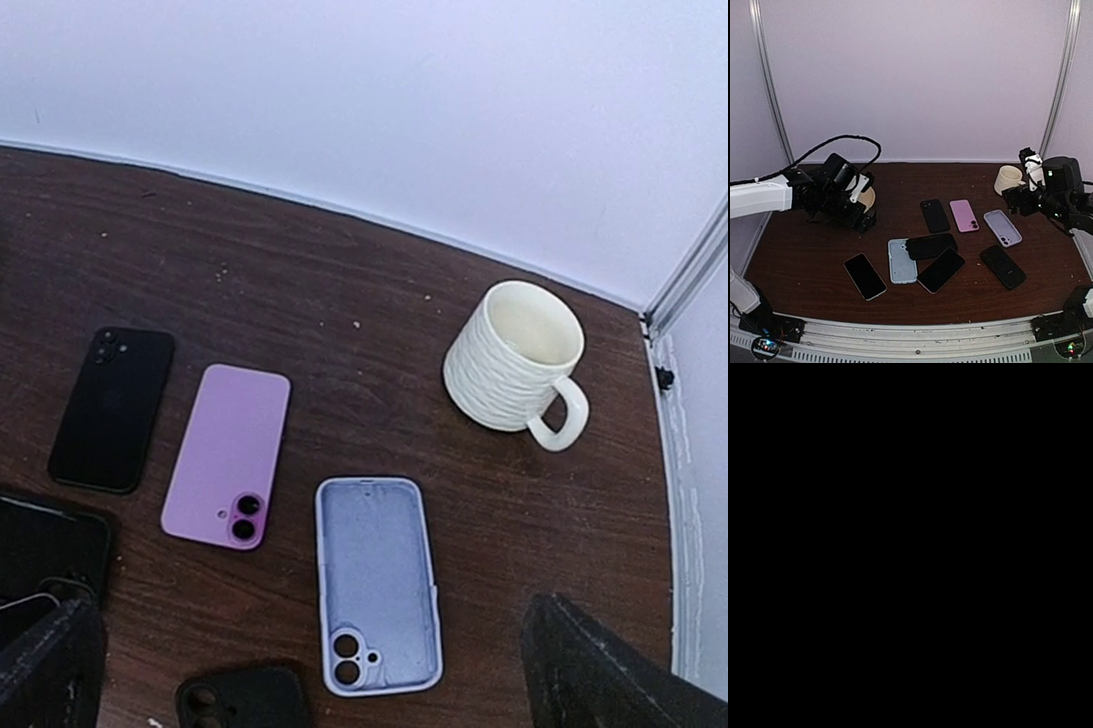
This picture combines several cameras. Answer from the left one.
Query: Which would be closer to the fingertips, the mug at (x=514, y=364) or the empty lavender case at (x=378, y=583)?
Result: empty lavender case
